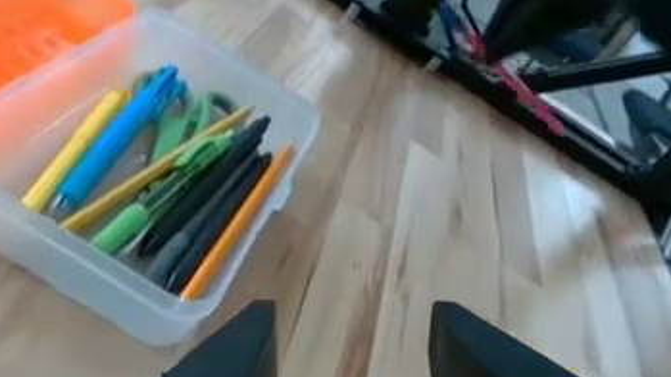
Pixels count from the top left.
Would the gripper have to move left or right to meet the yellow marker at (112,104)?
Left
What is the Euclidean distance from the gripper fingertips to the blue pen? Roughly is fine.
Roughly 29 cm
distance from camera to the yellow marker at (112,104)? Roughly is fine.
Roughly 35 cm
